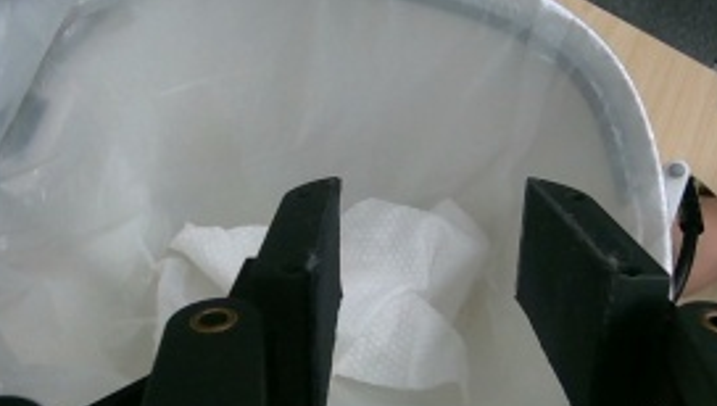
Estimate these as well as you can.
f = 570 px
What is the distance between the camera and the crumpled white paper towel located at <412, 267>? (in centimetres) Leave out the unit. 27.2
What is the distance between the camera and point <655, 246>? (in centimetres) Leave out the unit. 16.9
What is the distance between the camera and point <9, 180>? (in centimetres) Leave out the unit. 15.8
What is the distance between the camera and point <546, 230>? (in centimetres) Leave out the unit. 9.2
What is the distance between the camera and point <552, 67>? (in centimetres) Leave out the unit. 21.3
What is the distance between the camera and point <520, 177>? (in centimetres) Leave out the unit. 25.7
